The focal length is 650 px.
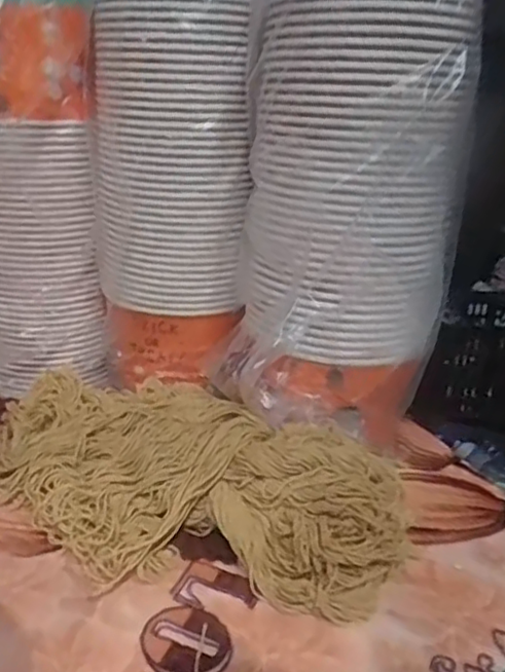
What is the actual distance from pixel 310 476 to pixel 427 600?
0.401 ft

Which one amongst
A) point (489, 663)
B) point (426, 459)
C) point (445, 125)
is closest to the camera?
point (489, 663)

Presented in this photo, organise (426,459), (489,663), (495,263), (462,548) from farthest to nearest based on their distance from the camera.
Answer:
(495,263)
(426,459)
(462,548)
(489,663)

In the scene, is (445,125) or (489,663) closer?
(489,663)

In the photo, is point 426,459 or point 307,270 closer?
point 307,270

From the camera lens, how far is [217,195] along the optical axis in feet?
1.970

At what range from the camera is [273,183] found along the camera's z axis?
53.5cm

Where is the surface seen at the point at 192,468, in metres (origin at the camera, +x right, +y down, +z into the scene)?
(-0.047, 0.103, 0.506)

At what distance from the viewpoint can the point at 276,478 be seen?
495mm

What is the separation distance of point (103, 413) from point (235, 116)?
0.284m

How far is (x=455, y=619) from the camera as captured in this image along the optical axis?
18.45 inches

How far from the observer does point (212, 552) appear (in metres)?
0.511

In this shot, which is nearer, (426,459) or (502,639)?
(502,639)

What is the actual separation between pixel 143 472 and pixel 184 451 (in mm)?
36

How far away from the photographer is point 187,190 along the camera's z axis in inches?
23.62

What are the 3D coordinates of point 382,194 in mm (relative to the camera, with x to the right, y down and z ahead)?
(98, -107, 508)

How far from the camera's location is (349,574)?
0.464m

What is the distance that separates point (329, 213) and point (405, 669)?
0.322 meters

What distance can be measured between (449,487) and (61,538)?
35.6cm

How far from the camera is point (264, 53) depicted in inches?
20.09

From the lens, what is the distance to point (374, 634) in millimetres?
445

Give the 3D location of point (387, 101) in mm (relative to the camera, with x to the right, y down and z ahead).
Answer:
(94, -165, 472)

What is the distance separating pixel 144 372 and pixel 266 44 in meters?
0.335
